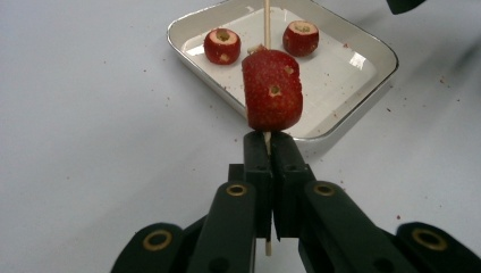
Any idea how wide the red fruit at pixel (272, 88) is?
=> 1.9 cm.
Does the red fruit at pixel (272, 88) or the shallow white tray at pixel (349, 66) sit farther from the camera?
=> The shallow white tray.
